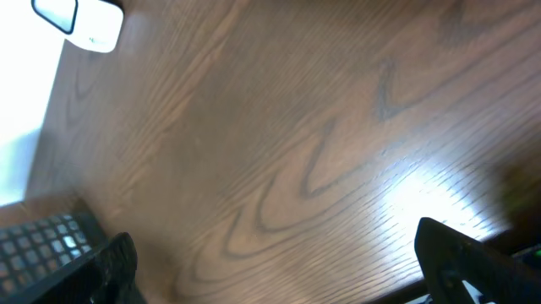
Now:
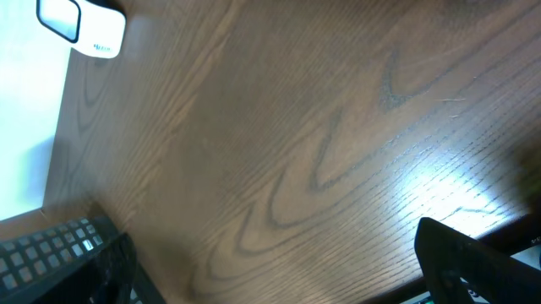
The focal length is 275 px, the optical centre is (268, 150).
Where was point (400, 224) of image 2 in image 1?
[387, 233]
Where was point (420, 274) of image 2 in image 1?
[404, 283]
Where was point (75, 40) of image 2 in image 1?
[70, 32]
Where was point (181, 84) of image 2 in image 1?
[176, 83]
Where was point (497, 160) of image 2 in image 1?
[483, 175]
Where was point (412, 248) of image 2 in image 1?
[397, 258]
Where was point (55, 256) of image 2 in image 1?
[34, 251]
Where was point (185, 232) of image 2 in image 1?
[171, 233]
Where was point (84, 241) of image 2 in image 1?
[66, 238]
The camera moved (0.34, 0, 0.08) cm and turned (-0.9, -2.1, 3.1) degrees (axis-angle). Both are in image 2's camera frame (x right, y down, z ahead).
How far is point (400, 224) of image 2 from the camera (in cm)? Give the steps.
Match in image 1: (387, 233)
Lens distortion: small
Without the rotation = (387, 233) rotated by (0.9, 2.1, -3.1) degrees = (403, 223)
Disparity in x = 403 − 400 = 3 px, too small to triangulate
Depth by eye ≈ 30.7 cm
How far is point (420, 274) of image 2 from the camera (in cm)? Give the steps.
Match in image 1: (404, 283)
Lens distortion: small
Without the rotation = (404, 283) rotated by (0.9, 2.1, -3.1) degrees = (423, 272)
Disparity in x = 423 − 420 = 3 px, too small to triangulate
Depth by eye ≈ 30.8 cm
